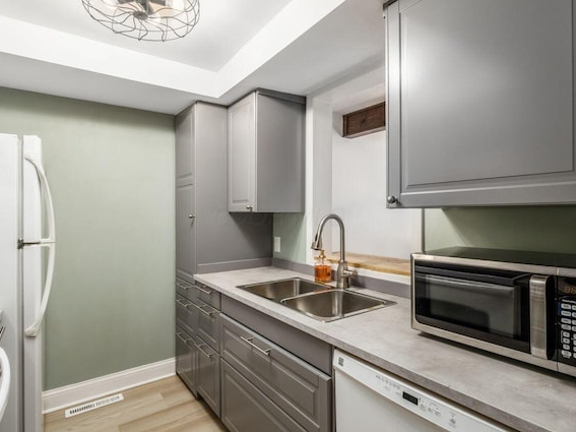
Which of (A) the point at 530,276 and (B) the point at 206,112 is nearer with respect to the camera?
(A) the point at 530,276

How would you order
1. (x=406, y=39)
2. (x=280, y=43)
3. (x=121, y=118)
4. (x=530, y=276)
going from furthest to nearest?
(x=121, y=118)
(x=280, y=43)
(x=406, y=39)
(x=530, y=276)

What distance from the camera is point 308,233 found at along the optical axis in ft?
7.60

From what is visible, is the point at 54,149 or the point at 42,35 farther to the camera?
the point at 54,149

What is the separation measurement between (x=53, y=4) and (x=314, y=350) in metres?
1.98

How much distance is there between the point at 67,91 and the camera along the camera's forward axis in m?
2.13

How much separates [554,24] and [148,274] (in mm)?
2664

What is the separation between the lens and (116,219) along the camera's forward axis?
244 cm

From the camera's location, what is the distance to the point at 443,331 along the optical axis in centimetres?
109

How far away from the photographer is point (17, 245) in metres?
1.49

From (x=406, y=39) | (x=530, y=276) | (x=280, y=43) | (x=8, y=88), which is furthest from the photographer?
(x=8, y=88)

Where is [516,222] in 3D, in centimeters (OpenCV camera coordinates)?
(85, 2, 124)

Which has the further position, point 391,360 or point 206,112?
point 206,112

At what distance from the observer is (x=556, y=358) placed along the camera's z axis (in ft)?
2.77

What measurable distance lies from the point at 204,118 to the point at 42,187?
1.13m

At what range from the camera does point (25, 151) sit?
62.3 inches

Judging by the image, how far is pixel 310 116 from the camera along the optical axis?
2313 mm

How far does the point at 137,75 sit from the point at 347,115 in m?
2.31

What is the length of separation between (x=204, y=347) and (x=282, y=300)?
2.73 feet

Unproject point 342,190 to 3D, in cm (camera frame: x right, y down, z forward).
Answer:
(64, -30, 384)

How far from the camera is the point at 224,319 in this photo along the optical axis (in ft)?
6.20

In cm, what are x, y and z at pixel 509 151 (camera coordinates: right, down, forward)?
(63, -18, 95)

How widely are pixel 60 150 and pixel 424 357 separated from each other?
2504mm
